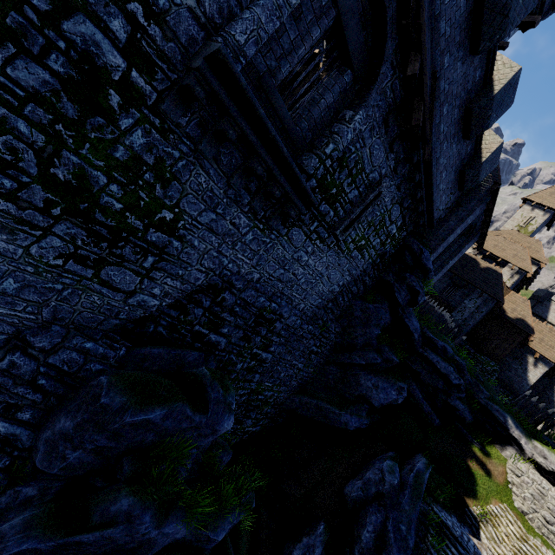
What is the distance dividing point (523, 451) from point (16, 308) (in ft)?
85.1

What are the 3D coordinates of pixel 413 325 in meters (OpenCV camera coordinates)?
(7.73, 2.74, 15.81)

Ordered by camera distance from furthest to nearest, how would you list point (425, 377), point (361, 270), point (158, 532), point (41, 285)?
point (425, 377)
point (361, 270)
point (158, 532)
point (41, 285)

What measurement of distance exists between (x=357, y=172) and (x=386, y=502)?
1338 cm

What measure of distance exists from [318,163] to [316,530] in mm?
14385

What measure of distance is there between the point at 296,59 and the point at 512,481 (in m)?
24.8

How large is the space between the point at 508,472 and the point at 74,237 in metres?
25.3

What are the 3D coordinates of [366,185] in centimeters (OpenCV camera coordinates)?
(295, -306, 920)

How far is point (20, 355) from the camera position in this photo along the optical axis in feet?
18.6

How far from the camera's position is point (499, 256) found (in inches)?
1144

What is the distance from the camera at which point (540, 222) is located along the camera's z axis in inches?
1337

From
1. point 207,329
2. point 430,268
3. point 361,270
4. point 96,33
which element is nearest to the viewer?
point 96,33

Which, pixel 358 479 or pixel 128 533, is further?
pixel 358 479

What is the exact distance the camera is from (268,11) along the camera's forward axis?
4621 mm

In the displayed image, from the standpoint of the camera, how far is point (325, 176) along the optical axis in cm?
790

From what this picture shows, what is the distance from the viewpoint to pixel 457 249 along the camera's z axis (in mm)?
18406

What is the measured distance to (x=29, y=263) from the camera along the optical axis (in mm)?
5004

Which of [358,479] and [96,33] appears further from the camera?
[358,479]

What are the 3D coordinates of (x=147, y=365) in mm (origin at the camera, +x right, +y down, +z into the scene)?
(-3409, 2314, 7297)

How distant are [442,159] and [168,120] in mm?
9737

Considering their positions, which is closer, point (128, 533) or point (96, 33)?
point (96, 33)

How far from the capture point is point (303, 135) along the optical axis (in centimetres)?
714

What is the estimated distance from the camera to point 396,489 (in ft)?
40.1
